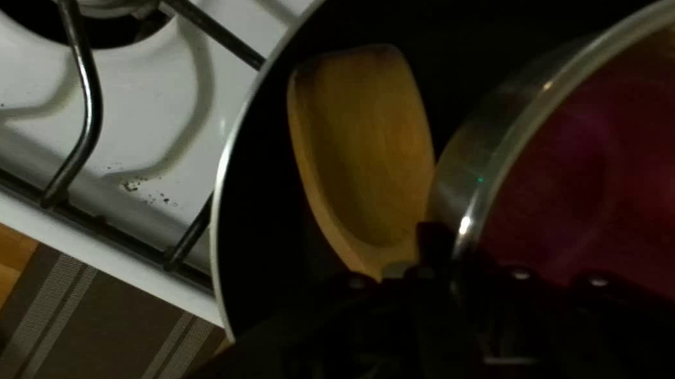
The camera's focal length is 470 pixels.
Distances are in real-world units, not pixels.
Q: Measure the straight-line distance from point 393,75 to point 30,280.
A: 1.287 meters
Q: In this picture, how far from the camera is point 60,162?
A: 0.249 meters
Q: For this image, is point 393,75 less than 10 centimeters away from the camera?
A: no
